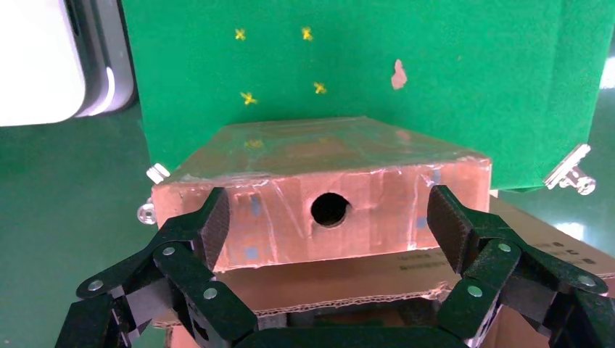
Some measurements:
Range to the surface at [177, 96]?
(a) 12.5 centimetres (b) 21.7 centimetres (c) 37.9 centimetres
(c) 37.9 centimetres
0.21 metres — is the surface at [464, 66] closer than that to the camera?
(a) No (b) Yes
(a) No
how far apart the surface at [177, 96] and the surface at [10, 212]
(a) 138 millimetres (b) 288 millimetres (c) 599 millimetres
(b) 288 millimetres
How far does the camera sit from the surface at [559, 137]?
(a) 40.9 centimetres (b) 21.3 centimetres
(a) 40.9 centimetres
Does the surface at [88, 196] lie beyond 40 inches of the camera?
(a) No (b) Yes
(a) No
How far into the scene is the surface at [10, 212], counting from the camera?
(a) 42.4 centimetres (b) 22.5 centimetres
(a) 42.4 centimetres
